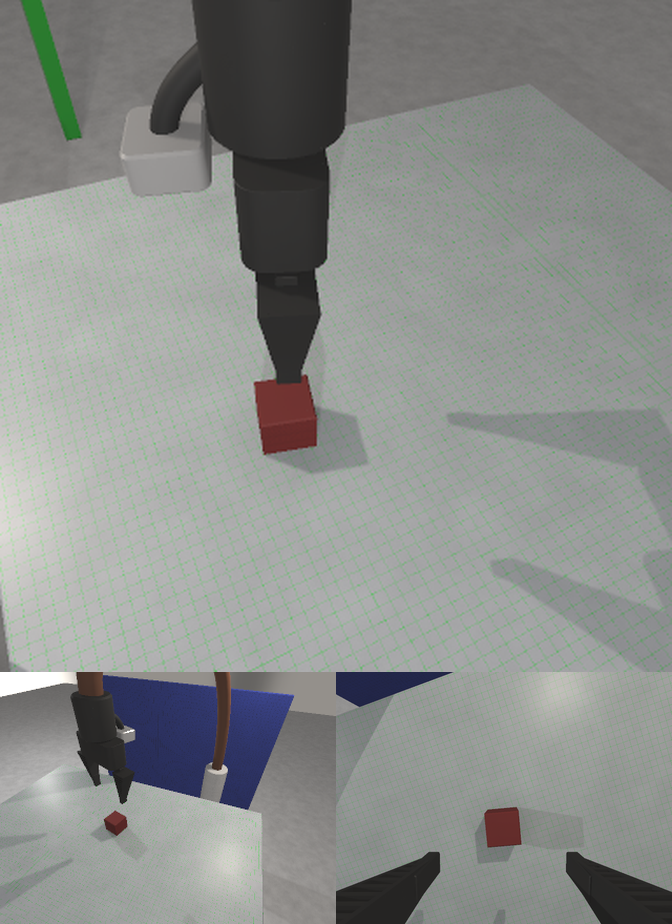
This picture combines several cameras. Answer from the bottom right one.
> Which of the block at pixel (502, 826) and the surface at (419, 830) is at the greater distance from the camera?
The surface at (419, 830) is more distant.
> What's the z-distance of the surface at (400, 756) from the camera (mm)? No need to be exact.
The depth is 245 millimeters.
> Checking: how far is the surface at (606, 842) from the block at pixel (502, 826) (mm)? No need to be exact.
My estimate is 160 millimeters.
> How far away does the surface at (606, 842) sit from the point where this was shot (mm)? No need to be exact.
I'd estimate 249 millimeters.
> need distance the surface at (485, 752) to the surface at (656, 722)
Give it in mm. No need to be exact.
Roughly 244 millimeters.
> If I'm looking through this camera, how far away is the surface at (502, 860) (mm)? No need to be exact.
253 millimeters from the camera.
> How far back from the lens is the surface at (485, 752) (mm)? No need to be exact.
Roughly 243 millimeters.
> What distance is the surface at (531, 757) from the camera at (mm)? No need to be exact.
It's about 242 millimeters away.
